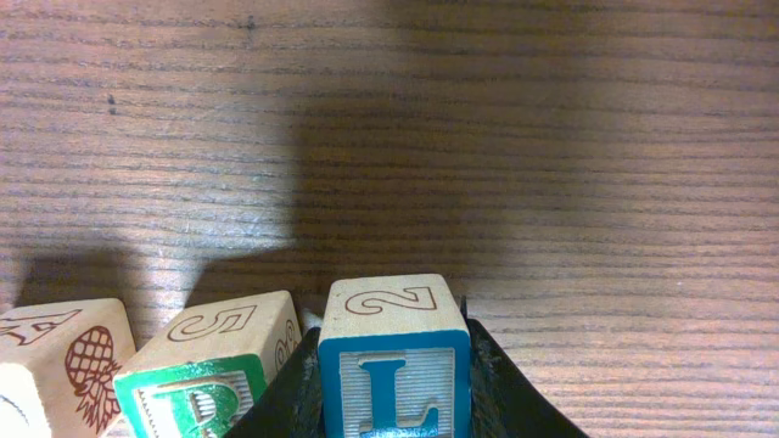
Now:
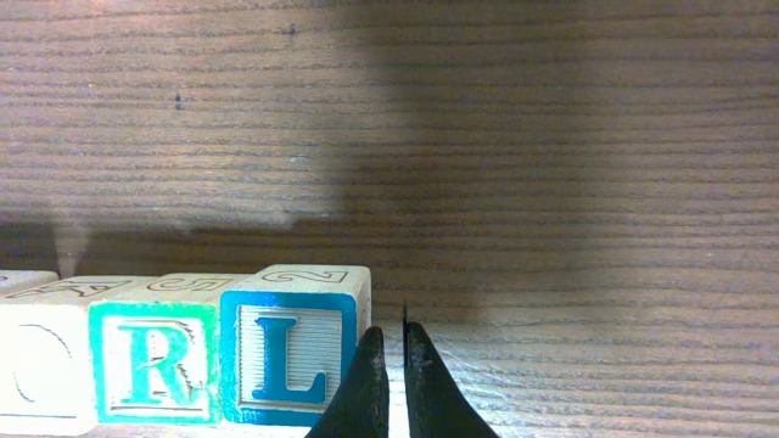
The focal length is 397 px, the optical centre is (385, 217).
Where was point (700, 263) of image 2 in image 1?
[670, 292]
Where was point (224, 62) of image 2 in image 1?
[167, 59]
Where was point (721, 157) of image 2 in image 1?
[705, 190]
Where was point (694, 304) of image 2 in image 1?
[658, 330]
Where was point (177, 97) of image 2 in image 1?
[110, 100]
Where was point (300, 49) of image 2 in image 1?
[260, 48]
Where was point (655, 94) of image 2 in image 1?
[651, 121]
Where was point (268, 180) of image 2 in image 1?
[227, 201]
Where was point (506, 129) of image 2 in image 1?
[494, 153]
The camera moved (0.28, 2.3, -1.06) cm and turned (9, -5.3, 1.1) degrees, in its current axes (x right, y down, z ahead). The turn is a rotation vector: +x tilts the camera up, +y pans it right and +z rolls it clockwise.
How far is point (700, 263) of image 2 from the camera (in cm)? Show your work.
Same point in image 1: (670, 292)
Lens distortion: small
Without the rotation = (670, 292) rotated by (-9, 5.3, -1.1) degrees = (747, 361)
Disparity in y = 361 - 263 = 98 px
Pixels from centre = 361 - 217 = 144 px
Depth = (focal length * move down - pixels from centre * move ahead) / disparity = (397 * 2.3 - 144 * (-1.06)) / 98 = (913.1 - (-152.64)) / 98 = 1065.74 / 98 = 10.9 cm
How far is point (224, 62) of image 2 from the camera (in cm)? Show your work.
Same point in image 1: (167, 59)
Lens distortion: small
Without the rotation = (167, 59) rotated by (-9, 5.3, -1.1) degrees = (219, 136)
Disparity in y = 136 - 62 = 74 px
Pixels from centre = 136 - 217 = -81 px
Depth = (focal length * move down - pixels from centre * move ahead) / disparity = (397 * 2.3 - (-81) * (-1.06)) / 74 = (913.1 - 85.86) / 74 = 827.24 / 74 = 11.2 cm
